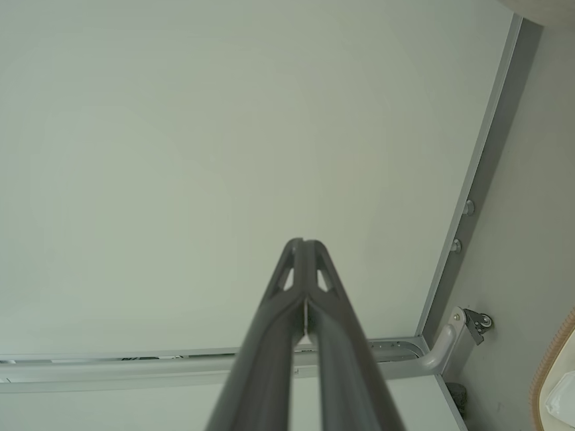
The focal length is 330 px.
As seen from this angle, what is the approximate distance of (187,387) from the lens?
0.744 m

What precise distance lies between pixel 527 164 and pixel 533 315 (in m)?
0.290

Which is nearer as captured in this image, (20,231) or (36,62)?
(36,62)

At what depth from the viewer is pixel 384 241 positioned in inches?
29.54

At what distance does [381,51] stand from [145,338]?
847mm

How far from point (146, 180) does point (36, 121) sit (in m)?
0.203

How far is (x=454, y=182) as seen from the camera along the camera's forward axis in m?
0.684

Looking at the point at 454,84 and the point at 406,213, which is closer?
the point at 454,84

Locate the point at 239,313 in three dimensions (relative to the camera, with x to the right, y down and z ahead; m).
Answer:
(-0.120, 0.249, 0.820)

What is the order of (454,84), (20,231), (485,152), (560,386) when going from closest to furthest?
(560,386), (454,84), (20,231), (485,152)

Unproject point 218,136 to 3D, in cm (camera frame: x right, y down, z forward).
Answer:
(-12.8, -14.6, 61.0)

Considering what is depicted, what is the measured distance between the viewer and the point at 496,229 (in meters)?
0.695

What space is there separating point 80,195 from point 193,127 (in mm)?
262

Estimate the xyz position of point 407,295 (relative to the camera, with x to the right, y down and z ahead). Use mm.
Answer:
(316, 210, 840)

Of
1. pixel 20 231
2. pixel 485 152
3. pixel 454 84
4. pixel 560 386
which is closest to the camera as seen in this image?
pixel 560 386

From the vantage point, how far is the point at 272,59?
552mm

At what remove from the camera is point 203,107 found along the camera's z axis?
584mm

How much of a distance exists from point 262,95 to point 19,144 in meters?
0.443

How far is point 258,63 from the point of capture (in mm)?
555

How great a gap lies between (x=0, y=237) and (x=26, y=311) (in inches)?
8.50

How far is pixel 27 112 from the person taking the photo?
55.2 centimetres

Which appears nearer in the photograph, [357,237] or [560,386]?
[560,386]

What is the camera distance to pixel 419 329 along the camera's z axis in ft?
2.987
